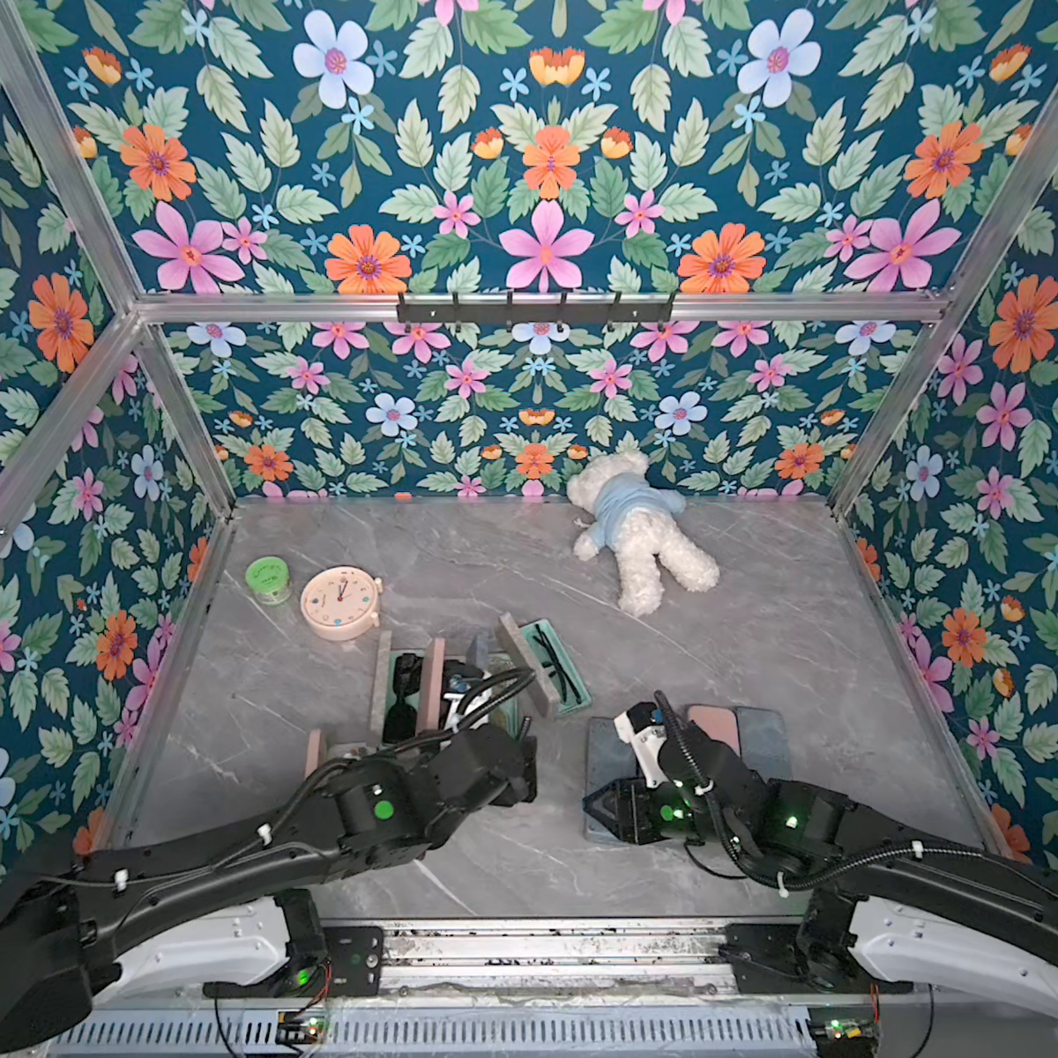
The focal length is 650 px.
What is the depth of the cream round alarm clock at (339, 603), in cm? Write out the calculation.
Edge pixels: (299, 603), (379, 603)
True span ≈ 13.1 cm
Span in the image = 379 - 299 = 80 px
Depth = focal length * true span / span in the image = 650 * 13.1 / 80 = 106.4 cm
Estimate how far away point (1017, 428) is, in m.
0.855
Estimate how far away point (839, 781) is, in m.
0.886
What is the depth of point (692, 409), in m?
1.117
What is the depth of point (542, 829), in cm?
84.5
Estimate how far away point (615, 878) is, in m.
0.814
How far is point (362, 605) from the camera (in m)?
1.042
